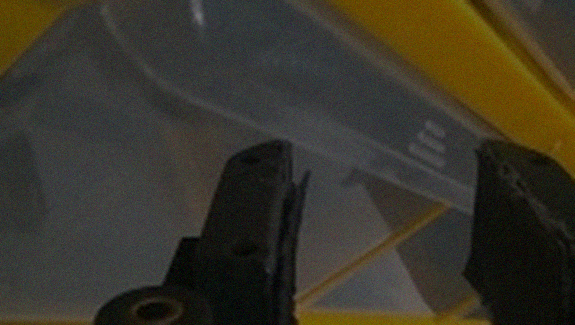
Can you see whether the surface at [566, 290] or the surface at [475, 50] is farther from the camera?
the surface at [475, 50]

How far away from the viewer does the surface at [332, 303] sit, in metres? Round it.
0.22m

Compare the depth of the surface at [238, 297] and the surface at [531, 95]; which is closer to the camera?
the surface at [238, 297]

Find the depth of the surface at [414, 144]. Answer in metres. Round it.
0.11m

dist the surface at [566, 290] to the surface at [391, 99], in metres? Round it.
0.04m

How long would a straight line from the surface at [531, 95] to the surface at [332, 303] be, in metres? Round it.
0.12m

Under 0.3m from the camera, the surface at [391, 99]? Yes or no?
yes

